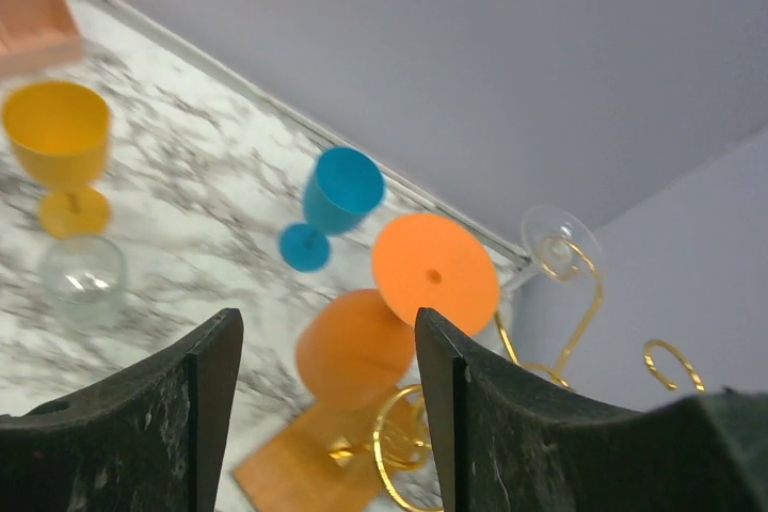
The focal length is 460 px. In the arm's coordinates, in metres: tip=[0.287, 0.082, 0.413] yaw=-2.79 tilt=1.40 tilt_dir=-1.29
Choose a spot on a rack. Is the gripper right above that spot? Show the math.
Rack: pixel (380, 441)
Spot straight below the gripper: (196, 457)
Error right in the picture: about 0.199 m
Error up in the picture: about 0.023 m
Picture right, in the arm's axes = (cos(yaw), sin(yaw)) = (cos(-2.79), sin(-2.79)) = (-0.939, -0.344)
Picture up, in the arm's axes = (-sin(yaw), cos(yaw)) = (0.344, -0.939)
Move = error right * picture right + error up * picture up = 0.199 * (-0.939, -0.344) + 0.023 * (0.344, -0.939) = (-0.179, -0.090) m
Target = tip + move = (0.287, 0.082) + (-0.179, -0.090) = (0.108, -0.008) m
Distance to move = sqrt((-0.179)^2 + (-0.090)^2) = 0.200 m
Lined up (within 0.02 m)? 0.200 >= 0.02, so no
